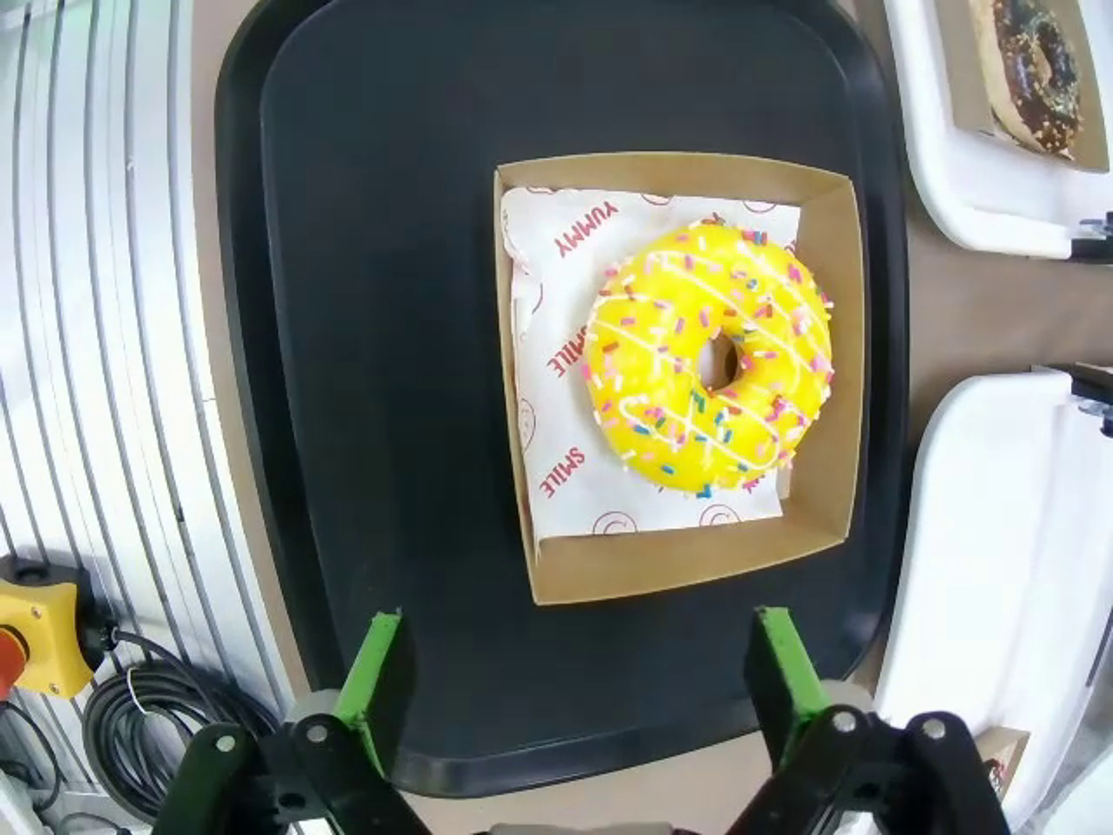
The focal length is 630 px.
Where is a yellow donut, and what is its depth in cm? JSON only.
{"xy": [708, 279], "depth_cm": 19.0}
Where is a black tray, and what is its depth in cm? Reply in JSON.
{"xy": [369, 113], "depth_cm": 19.3}
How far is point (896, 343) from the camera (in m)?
0.246
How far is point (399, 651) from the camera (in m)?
0.126
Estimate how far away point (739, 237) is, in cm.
19.3
